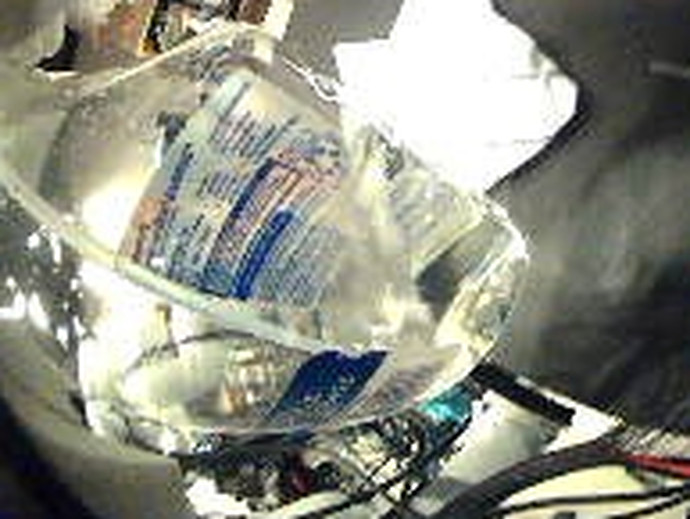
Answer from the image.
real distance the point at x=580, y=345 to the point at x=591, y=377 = 0.038 m
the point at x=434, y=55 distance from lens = 0.207 m
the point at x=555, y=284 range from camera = 0.200 m
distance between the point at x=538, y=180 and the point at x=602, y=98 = 0.097 m
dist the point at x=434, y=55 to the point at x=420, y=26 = 0.057 m
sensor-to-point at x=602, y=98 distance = 0.124 m
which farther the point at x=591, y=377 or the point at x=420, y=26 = the point at x=420, y=26
